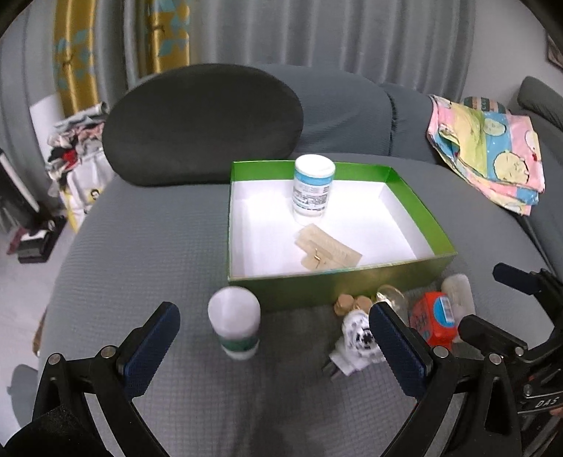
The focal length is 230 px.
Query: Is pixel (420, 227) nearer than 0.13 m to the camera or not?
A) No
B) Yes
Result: A
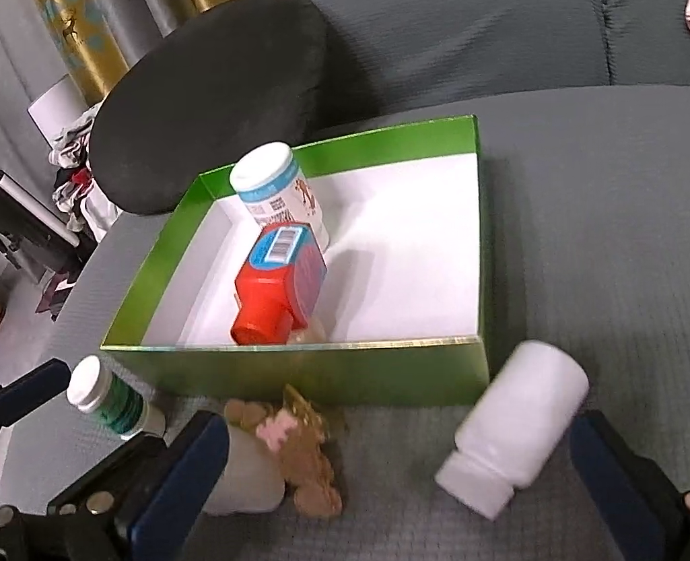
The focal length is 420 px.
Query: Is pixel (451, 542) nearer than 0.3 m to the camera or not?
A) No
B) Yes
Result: B
